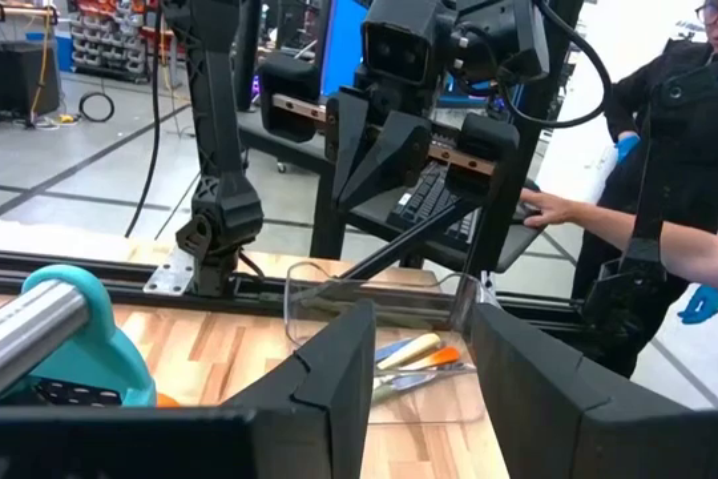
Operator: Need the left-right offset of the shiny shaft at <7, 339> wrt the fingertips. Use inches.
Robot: 5.6 in to the left.
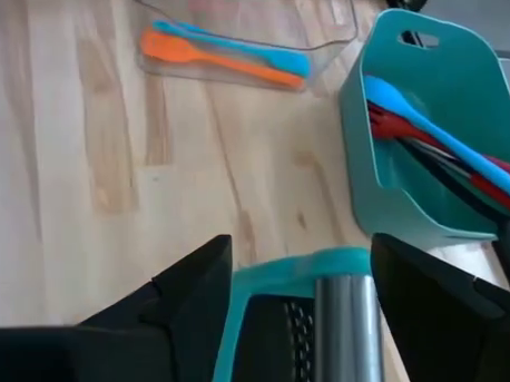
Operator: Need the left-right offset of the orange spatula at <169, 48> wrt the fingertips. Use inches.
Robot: 5.5 in to the left.
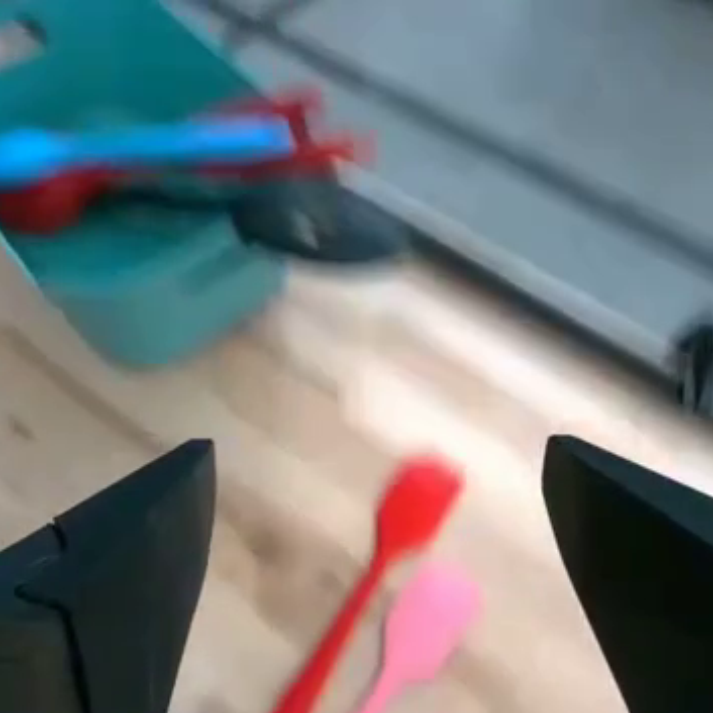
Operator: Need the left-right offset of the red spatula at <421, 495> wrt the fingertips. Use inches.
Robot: 1.7 in to the right.
